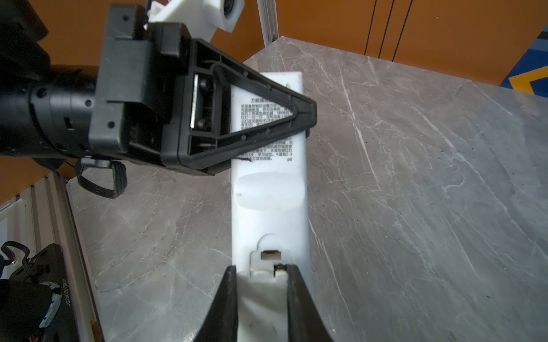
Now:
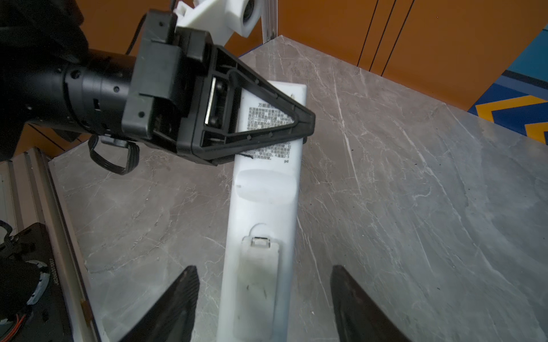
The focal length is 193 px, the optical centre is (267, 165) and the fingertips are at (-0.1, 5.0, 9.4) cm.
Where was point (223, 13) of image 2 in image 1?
[202, 7]
